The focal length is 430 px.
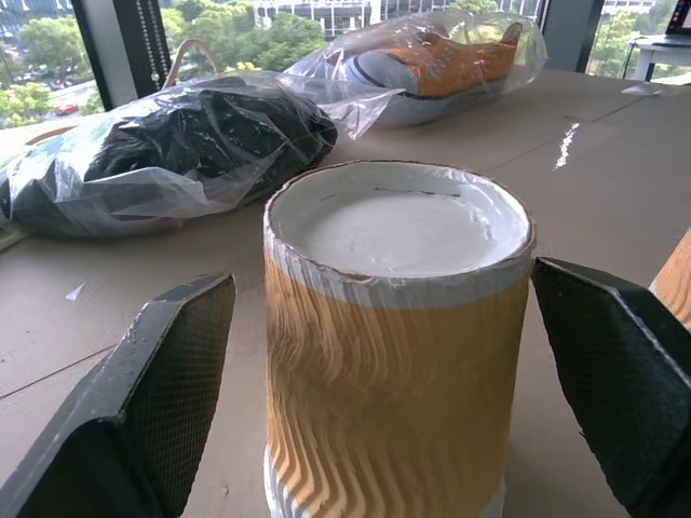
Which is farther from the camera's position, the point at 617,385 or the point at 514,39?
the point at 514,39

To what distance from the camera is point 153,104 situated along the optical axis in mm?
221

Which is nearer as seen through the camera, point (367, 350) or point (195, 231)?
point (367, 350)

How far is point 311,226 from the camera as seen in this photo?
88 millimetres

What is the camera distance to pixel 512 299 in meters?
0.075

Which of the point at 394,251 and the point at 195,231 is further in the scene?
the point at 195,231

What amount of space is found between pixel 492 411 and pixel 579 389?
0.017 metres

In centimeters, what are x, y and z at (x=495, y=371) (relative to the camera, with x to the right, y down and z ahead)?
(2.8, 2.1, 7.9)

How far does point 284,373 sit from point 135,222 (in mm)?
167

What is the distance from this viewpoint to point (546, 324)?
94 millimetres

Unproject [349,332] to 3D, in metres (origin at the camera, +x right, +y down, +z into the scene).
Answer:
(0.001, 0.012, 0.071)

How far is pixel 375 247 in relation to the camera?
8.0 cm

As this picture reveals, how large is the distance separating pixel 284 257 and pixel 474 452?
0.054 m

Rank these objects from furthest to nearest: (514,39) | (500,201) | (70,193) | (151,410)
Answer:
(514,39), (70,193), (500,201), (151,410)

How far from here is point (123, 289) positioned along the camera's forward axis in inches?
7.68

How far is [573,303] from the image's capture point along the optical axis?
83mm

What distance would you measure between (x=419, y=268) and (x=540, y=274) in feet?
0.127

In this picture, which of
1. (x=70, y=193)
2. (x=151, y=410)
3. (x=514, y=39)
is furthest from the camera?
(x=514, y=39)

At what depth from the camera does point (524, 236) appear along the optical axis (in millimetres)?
77

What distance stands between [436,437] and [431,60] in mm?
366

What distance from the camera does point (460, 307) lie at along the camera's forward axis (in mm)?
70

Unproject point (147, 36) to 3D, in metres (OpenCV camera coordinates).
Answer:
(-0.249, -0.278, 0.529)

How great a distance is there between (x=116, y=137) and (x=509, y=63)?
417 mm
